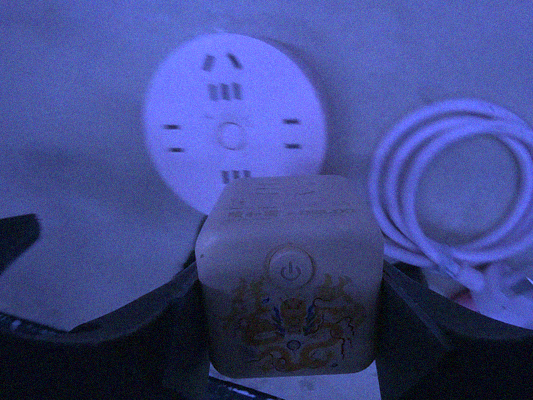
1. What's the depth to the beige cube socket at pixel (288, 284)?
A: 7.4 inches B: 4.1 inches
B: 4.1 inches
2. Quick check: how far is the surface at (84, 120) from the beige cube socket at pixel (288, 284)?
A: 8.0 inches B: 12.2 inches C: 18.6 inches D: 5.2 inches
A: 8.0 inches
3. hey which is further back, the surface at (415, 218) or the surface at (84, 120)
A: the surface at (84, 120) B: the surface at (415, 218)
A: the surface at (84, 120)
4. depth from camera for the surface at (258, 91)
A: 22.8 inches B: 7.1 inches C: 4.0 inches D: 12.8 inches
B: 7.1 inches
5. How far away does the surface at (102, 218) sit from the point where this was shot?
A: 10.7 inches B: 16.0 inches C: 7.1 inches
A: 10.7 inches
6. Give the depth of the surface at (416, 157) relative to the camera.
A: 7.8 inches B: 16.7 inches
A: 7.8 inches
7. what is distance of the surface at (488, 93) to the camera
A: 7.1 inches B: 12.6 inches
A: 7.1 inches
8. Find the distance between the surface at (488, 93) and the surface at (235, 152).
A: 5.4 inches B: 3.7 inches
A: 5.4 inches
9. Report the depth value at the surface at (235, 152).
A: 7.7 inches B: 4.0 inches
A: 7.7 inches
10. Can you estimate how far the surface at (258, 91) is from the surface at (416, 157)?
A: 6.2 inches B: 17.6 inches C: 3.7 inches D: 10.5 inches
C: 3.7 inches
